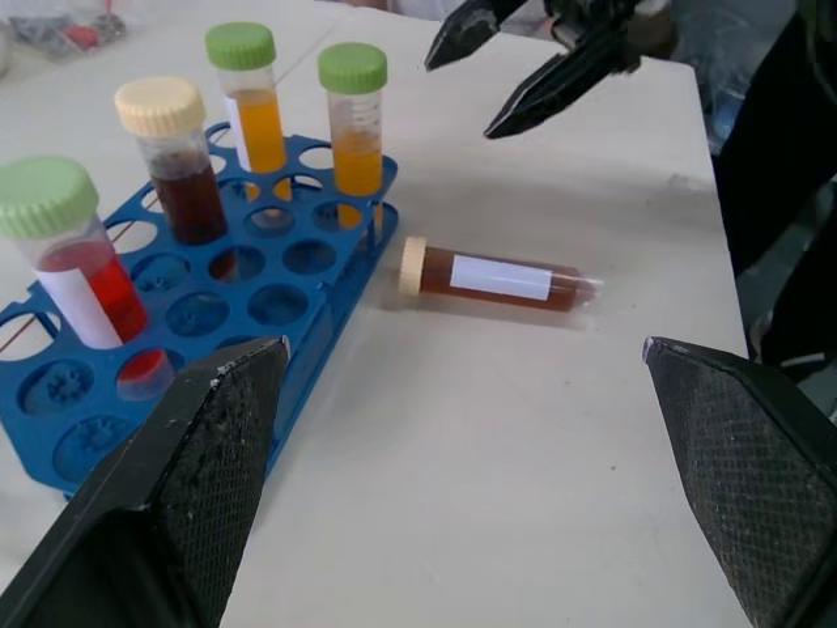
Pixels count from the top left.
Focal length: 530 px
**Pick the farther one: the cream-capped brown test tube or the green cap at pixel <353, 68>. Reply in plain English.**
The cream-capped brown test tube sits farther back.

**I'm wondering whether the green cap at pixel <353, 68> is less wide than 2 cm.**
nope

**Estimate the camera's range to the blue rack. Report lengths in cm. Reply in plain English.**
It's roughly 25 cm from the lens.

